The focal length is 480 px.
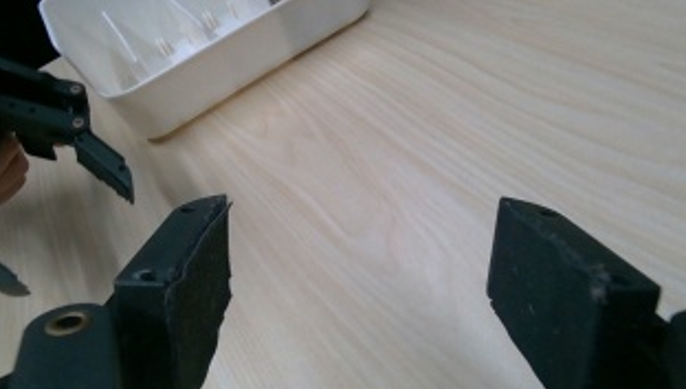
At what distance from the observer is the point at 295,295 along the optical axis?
232mm

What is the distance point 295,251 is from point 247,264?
2.7 cm

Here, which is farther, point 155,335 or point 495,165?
point 495,165

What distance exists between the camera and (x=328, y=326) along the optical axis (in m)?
0.22

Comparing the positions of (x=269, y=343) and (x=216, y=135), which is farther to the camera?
(x=216, y=135)

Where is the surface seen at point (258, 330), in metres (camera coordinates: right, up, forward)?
(-0.040, -0.065, 0.225)

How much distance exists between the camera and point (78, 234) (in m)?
0.31

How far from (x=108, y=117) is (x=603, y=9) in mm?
383

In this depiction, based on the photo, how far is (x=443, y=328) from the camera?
20.3 cm

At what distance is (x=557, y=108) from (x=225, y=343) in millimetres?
215

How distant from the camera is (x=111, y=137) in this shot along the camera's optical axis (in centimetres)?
38.0

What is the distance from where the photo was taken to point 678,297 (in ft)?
0.61

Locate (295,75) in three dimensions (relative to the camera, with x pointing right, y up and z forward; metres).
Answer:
(-0.037, 0.091, 0.365)

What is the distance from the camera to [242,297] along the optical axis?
0.24 meters

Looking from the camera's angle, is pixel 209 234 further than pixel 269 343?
No

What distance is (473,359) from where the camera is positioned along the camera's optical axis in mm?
191

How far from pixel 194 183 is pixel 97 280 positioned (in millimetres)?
83

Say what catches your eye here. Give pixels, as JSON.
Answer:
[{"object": "white tray", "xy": [212, 34]}]
